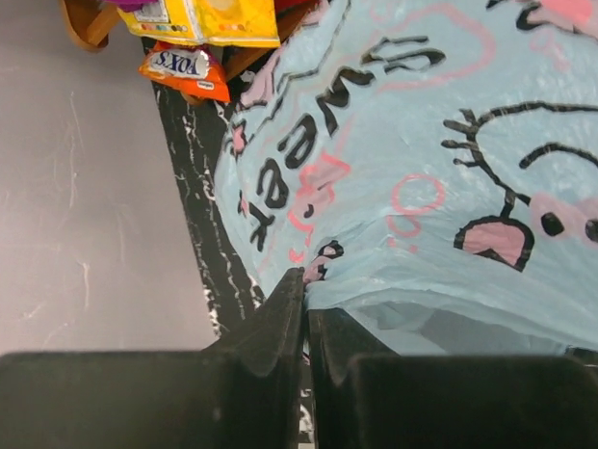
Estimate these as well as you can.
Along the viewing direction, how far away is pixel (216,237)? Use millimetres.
~587 millimetres

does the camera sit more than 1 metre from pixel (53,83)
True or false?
false

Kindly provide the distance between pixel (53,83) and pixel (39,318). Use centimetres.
~30.2 centimetres

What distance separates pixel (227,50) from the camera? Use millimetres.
~515 millimetres

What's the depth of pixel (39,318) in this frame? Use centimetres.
~47.1 centimetres

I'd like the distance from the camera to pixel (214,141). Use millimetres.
~574 millimetres

